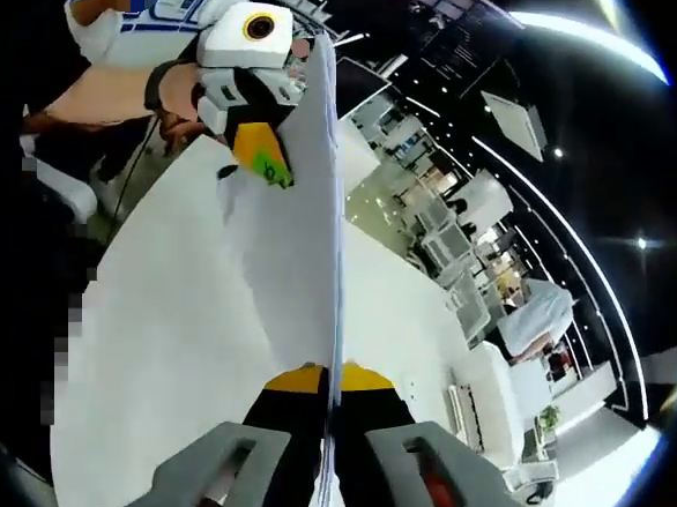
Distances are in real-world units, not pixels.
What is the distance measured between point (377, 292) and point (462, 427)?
0.46 metres

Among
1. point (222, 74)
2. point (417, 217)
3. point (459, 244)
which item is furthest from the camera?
point (417, 217)

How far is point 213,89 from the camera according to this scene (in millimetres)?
130

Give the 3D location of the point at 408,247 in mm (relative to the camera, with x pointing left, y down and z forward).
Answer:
(-1123, -93, 3805)

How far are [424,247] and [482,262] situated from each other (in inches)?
40.92

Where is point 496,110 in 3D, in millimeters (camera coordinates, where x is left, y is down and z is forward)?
(-2188, -1956, 2384)

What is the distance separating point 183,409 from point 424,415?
484 mm

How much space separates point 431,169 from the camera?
5.10 m

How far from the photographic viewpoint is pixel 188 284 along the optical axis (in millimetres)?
269

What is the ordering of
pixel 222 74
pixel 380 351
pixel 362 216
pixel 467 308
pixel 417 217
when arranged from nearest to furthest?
pixel 222 74
pixel 380 351
pixel 467 308
pixel 362 216
pixel 417 217

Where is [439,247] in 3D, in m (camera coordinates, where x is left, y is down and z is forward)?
(-1.253, -0.073, 2.839)

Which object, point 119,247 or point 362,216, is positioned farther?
point 362,216

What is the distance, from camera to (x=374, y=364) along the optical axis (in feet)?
1.42

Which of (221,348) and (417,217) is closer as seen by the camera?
(221,348)

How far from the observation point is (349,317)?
47.0 centimetres

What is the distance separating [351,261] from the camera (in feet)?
2.00

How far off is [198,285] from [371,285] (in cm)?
42.2

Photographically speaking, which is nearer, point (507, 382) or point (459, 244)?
point (507, 382)

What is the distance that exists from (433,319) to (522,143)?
326.8 cm

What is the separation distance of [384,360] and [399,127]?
558.7 cm

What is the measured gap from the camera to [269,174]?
135 millimetres

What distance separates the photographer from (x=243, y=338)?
0.928 ft

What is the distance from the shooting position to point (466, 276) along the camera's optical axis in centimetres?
107.5
